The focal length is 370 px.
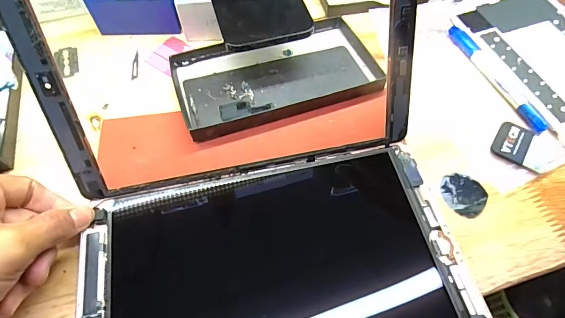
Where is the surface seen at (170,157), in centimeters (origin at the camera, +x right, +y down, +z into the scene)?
(-9.1, -0.1, 29.5)

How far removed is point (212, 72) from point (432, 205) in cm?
22.0

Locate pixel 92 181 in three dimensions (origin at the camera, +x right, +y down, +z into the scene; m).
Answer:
(-0.133, 0.016, 0.257)

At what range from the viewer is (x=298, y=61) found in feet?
1.128

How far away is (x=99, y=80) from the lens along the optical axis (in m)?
0.340

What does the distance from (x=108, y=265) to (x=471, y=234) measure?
0.842ft

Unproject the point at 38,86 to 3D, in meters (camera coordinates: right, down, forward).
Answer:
(-0.147, -0.043, 0.219)

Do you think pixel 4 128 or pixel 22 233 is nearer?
pixel 22 233

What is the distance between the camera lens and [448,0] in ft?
1.234

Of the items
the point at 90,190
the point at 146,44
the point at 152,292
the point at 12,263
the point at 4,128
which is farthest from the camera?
the point at 152,292

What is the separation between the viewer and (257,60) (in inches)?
13.61

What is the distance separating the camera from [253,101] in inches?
12.32

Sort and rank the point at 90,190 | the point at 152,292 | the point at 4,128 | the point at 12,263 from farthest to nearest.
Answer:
the point at 152,292, the point at 4,128, the point at 90,190, the point at 12,263

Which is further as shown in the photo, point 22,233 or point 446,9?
point 446,9

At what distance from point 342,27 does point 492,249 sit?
9.35 inches

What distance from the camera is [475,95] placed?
328mm

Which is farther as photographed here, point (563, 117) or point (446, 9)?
point (446, 9)

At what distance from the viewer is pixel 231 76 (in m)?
0.333

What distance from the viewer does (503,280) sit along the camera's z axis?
0.251 metres

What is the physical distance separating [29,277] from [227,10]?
23.8 centimetres

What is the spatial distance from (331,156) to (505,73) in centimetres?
19.0

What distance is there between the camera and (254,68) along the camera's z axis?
337mm

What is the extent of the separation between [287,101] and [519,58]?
0.747 feet
